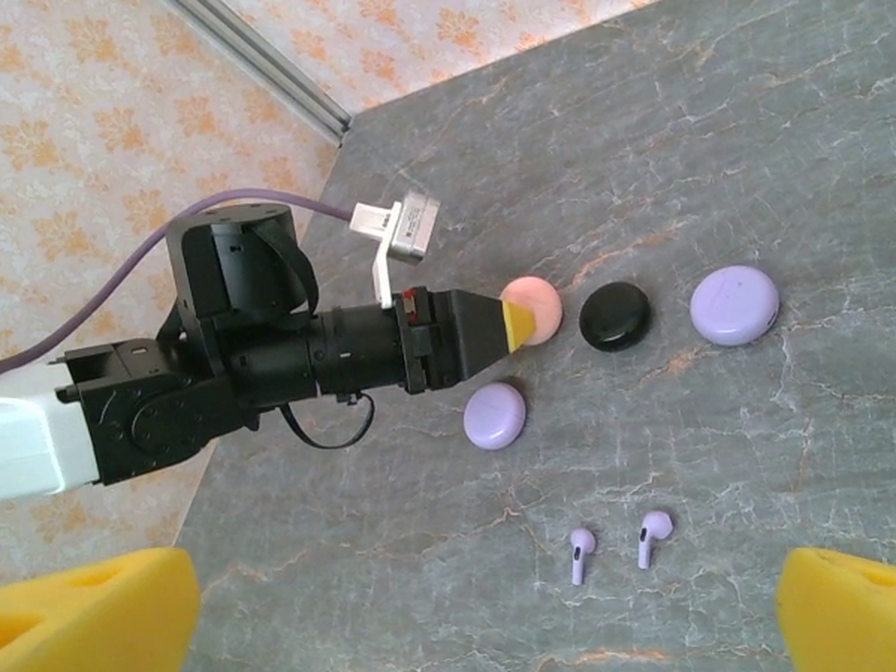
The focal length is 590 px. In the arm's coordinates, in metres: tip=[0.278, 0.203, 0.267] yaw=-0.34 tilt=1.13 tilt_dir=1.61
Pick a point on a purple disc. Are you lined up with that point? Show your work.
Purple disc: pixel (497, 407)
Where the gripper would land if lowered straight down: (826, 657)
Gap right in the image ~ -0.165 m
Gap up in the image ~ 0.164 m
Image right, in the arm's axes = (cos(yaw), sin(yaw)) = (cos(-0.34), sin(-0.34)) = (0.943, -0.333)
Image up, in the arm's axes = (-sin(yaw), cos(yaw)) = (0.333, 0.943)
Move = gap right * image right + gap up * image up = -0.165 * (0.943, -0.333) + 0.164 * (0.333, 0.943) = (-0.101, 0.210) m
Goal = tip + move = (0.278, 0.203) + (-0.101, 0.210) = (0.177, 0.413) m
Length of the move = sqrt((-0.101)**2 + 0.210**2) = 0.233 m
Lined up (within 0.02 m)? 0.233 >= 0.02, so no
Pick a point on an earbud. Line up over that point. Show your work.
Earbud: pixel (655, 524)
Where the gripper would land if lowered straight down: (826, 657)
Gap right in the image ~ -0.067 m
Gap up in the image ~ 0.069 m
Image right, in the arm's axes = (cos(yaw), sin(yaw)) = (cos(-0.34), sin(-0.34)) = (0.943, -0.333)
Image up, in the arm's axes = (-sin(yaw), cos(yaw)) = (0.333, 0.943)
Move = gap right * image right + gap up * image up = -0.067 * (0.943, -0.333) + 0.069 * (0.333, 0.943) = (-0.040, 0.087) m
Goal = tip + move = (0.278, 0.203) + (-0.040, 0.087) = (0.238, 0.290) m
Length of the move = sqrt((-0.040)**2 + 0.087**2) = 0.096 m
Lined up before the move (within 0.02 m)? 0.096 >= 0.02, so no
